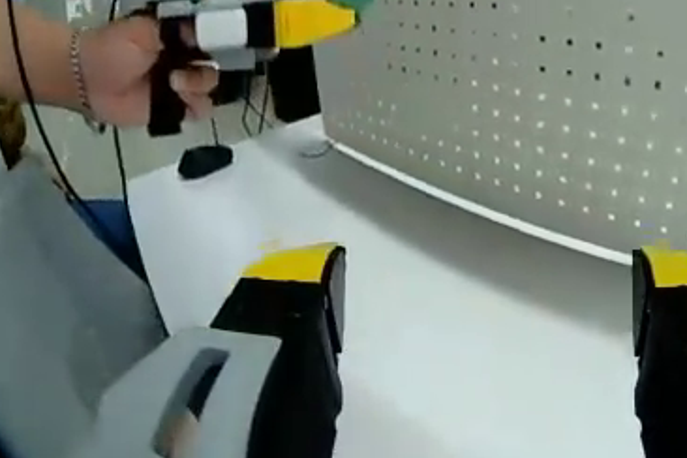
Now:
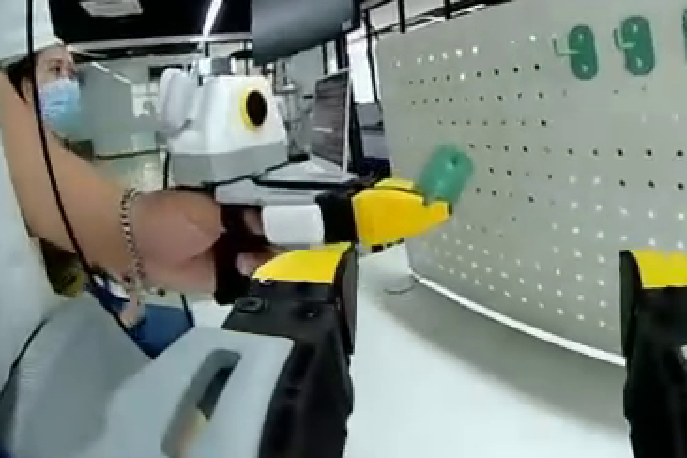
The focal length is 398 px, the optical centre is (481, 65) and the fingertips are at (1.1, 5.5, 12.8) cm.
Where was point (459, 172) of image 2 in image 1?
out of view
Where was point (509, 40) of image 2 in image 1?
out of view
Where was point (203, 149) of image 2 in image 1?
out of view
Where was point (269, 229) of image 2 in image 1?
[201, 36]
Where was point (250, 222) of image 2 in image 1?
[185, 34]
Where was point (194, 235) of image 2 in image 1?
[134, 57]
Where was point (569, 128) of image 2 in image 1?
out of view
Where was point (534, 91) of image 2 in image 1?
out of view
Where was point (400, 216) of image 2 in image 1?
[314, 18]
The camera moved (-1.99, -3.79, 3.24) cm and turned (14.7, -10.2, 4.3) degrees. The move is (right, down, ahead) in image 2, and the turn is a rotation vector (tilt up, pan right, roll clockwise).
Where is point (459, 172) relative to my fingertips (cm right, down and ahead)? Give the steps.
In image 1: out of view, so can't triangulate
Depth: about 20.1 cm
Right of the camera = (x - centre x) * depth / focal length = (459 - 481) * 20.1 / 398 = -1.1 cm
Down from the camera = (y - centre y) * depth / focal length = (172 - 65) * 20.1 / 398 = 5.4 cm
From the fingertips = (right, down, depth) - fingertips = (-1.1, 5.4, 20.1) - (1.1, 5.5, 12.8) = (-2.2, -0.1, 7.3) cm
Is that point where the fingertips would close? no
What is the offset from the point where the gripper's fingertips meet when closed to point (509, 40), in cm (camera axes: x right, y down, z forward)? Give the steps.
In image 1: out of view, so can't triangulate
Depth: about 38.3 cm
Right of the camera = (x - centre x) * depth / focal length = (509 - 481) * 38.3 / 398 = 2.7 cm
Down from the camera = (y - centre y) * depth / focal length = (40 - 65) * 38.3 / 398 = -2.4 cm
From the fingertips = (right, down, depth) - fingertips = (2.7, -2.4, 38.3) - (1.1, 5.5, 12.8) = (1.6, -7.9, 25.5) cm
Is that point where the fingertips would close? no
